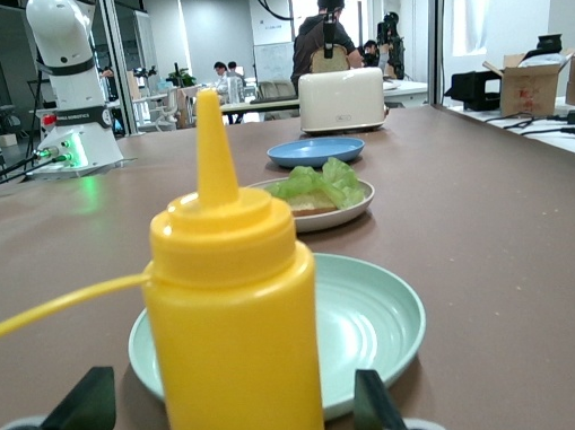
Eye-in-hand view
How much distance separates the camera from pixel (60, 266) in centimeters? Format: JSON
Answer:
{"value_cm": 48}
Who is nearer to the camera, pixel (92, 113) or the upright yellow squeeze bottle at (229, 331)? Format: JSON
Answer:
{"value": "upright yellow squeeze bottle at (229, 331)"}
Which has the larger distance to the camera, pixel (96, 107) or pixel (412, 296)? Format: JSON
Answer:
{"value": "pixel (96, 107)"}
distance from camera to pixel (554, 234) in centimeters? Format: JSON
Answer:
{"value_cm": 45}
Say the depth of pixel (130, 407). [centimeters] Format: JSON
Answer:
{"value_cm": 26}
